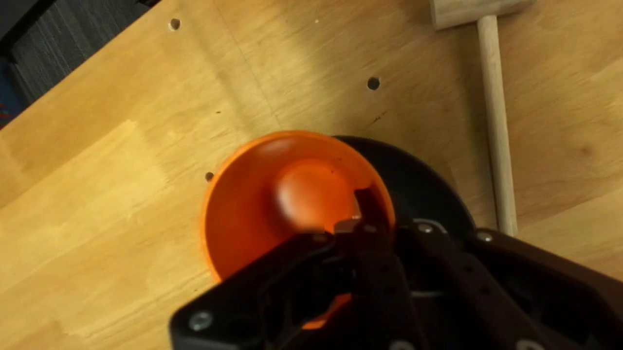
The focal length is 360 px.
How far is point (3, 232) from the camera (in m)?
0.394
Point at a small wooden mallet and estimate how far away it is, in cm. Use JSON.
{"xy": [448, 15], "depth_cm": 22.9}
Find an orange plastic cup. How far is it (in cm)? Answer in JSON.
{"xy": [286, 181], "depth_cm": 20.5}
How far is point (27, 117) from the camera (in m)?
0.361
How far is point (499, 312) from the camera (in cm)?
7.8
